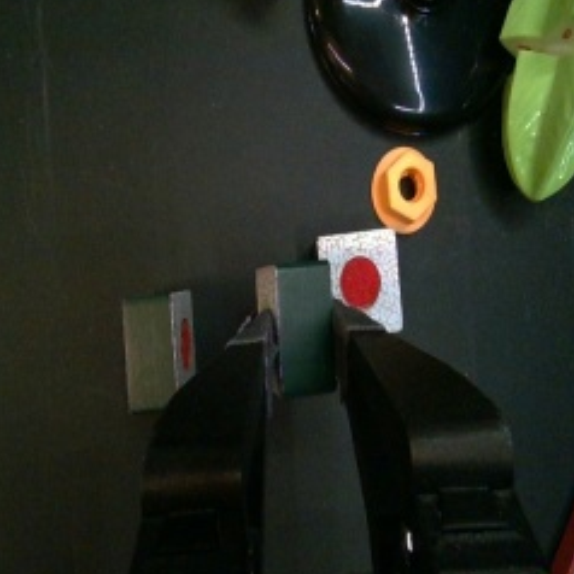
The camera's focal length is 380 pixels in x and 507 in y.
### Quick one: the spot at <302, 343> or the spot at <198, 121>, which is farther out from the camera? Reply in plain English.
The spot at <198, 121> is further away.

### The spot at <295, 280> is how far from the camera? (Unit: millimetres) A rough figure will do. Reply in plain English.
132mm from the camera.

### Compute the depth of the spot at <447, 18> in camera coordinates. (Unit: millimetres) A rough figure will do. Reply in plain English.
182mm.

### What's the front-to-back distance from the spot at <401, 384> to the spot at <90, 27>, relative to the camera? (Unit: millimetres) A rough figure will do. Reply in plain English.
Something like 101mm.

### What depth does the camera see the spot at <18, 237> at? (Unit: millimetres) A rough figure will do. Reply in plain English.
Estimated at 182mm.

### Find the distance between the spot at <90, 27> and the spot at <295, 280>. (Unit: millimetres) A rough figure will do. Reply in plain English.
Looks like 152mm.

### how far is the spot at <401, 384> from the spot at <447, 18> in real life
(Unit: millimetres) A rough figure will do. Reply in plain English.
Around 159mm.

